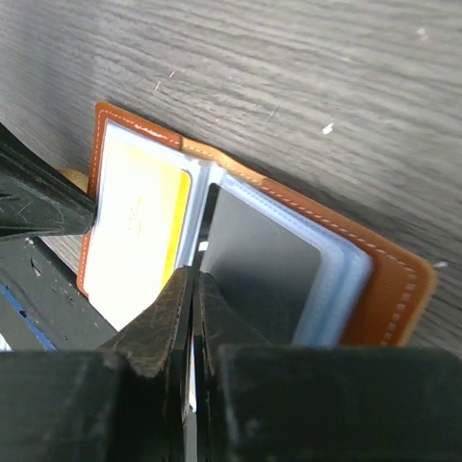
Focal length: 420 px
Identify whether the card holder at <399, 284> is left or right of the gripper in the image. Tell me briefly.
Right.
